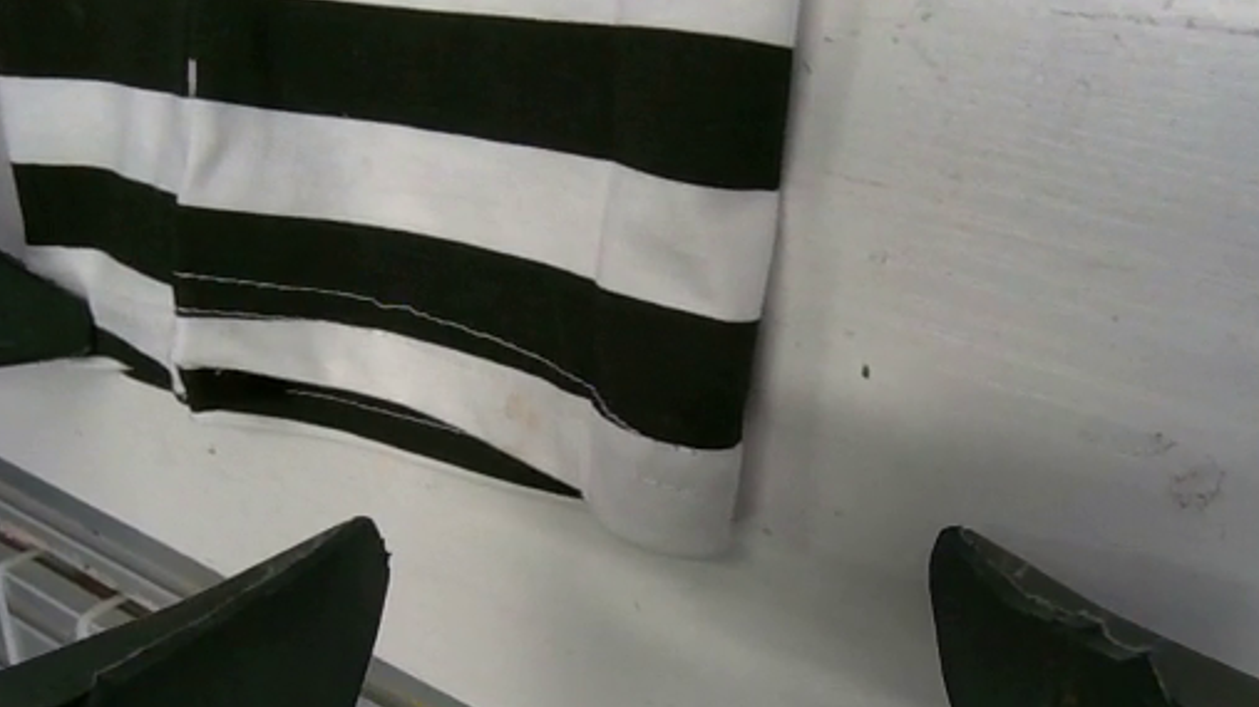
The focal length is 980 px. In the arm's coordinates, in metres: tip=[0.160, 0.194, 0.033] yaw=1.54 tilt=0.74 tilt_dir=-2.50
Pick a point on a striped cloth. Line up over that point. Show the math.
Striped cloth: pixel (415, 179)
Spot straight below the gripper: (685, 531)
Offset right in the image ≈ -0.061 m
Offset up in the image ≈ 0.052 m
Image right, in the arm's axes = (cos(yaw), sin(yaw)) = (cos(1.54), sin(1.54)) = (0.031, 1.000)
Image up, in the arm's axes = (-sin(yaw), cos(yaw)) = (-1.000, 0.031)
Move = offset right * image right + offset up * image up = -0.061 * (0.031, 1.000) + 0.052 * (-1.000, 0.031) = (-0.054, -0.059) m
Goal = tip + move = (0.160, 0.194) + (-0.054, -0.059) = (0.106, 0.135) m
Distance to move = sqrt((-0.054)^2 + (-0.059)^2) = 0.080 m
Lined up before moving (within 0.02 m)? 0.080 >= 0.02, so no
